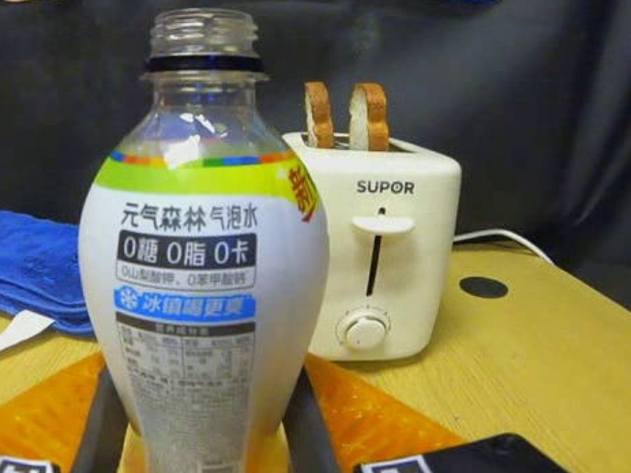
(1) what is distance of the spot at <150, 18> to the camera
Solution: approximately 43.6 centimeters
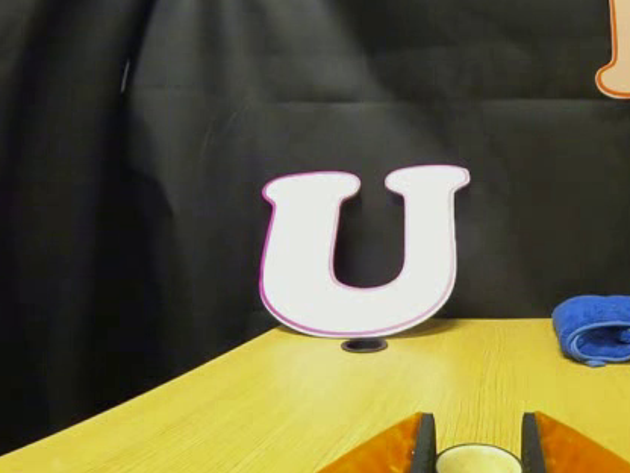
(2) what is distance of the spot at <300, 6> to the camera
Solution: approximately 69.0 centimeters
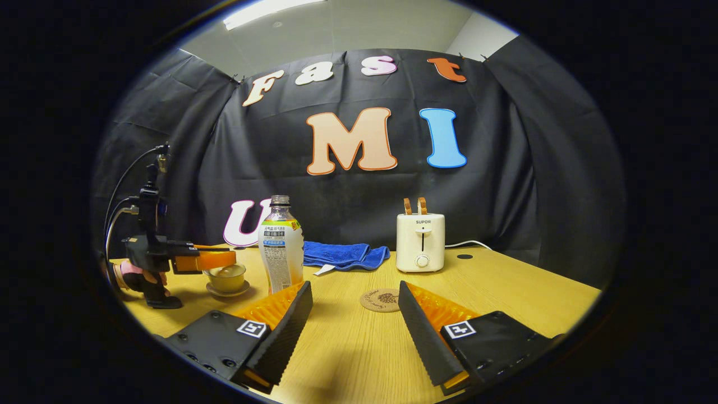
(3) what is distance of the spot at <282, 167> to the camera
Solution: approximately 79.2 centimeters
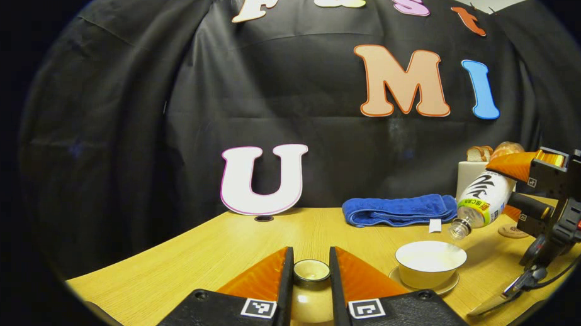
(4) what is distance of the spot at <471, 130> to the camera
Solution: approximately 50.9 centimeters
